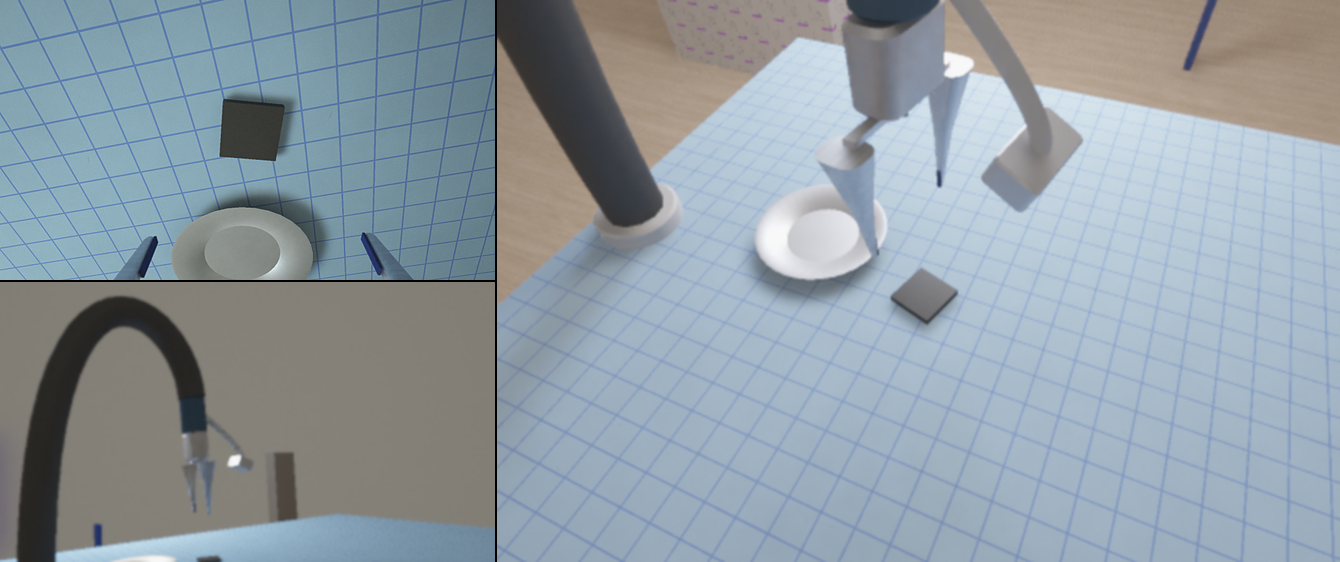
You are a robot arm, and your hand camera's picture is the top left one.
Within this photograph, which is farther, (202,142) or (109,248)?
(109,248)

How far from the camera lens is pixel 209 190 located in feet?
0.758

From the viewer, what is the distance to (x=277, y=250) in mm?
259

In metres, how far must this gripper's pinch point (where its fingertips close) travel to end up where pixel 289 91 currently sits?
0.115

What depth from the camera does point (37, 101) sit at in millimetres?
194

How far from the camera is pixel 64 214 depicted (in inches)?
9.45

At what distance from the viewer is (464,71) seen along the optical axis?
0.189 m

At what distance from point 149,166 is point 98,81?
0.253 ft

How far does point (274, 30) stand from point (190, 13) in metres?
0.057

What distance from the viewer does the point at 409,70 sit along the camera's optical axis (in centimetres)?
18.8

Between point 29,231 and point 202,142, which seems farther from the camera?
point 29,231

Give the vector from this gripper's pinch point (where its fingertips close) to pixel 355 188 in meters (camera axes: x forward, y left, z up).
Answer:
(0.115, -0.094, 0.001)

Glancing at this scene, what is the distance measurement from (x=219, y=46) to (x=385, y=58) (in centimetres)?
12.0

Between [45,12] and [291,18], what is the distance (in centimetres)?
16.3

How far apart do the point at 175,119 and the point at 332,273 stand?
23.8cm

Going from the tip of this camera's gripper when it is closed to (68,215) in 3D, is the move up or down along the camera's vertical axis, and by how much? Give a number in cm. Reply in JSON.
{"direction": "down", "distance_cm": 2.7}

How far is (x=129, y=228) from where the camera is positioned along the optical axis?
9.79 inches

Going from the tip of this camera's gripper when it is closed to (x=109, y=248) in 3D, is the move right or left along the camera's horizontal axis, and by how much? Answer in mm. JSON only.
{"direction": "left", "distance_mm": 147}

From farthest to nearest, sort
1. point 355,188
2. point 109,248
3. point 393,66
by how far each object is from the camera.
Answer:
1. point 109,248
2. point 355,188
3. point 393,66

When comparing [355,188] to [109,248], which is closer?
[355,188]

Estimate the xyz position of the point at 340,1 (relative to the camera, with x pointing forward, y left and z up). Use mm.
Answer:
(168, -62, 92)

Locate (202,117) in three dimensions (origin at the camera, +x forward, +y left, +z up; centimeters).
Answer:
(20.1, 3.5, 1.8)

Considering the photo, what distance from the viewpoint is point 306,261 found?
25.3 cm

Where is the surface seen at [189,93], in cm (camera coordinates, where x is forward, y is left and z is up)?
(19.3, 4.4, 3.5)

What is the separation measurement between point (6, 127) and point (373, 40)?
289 mm

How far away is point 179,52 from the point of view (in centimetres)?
18.0

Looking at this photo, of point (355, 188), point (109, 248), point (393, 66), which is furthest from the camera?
point (109, 248)
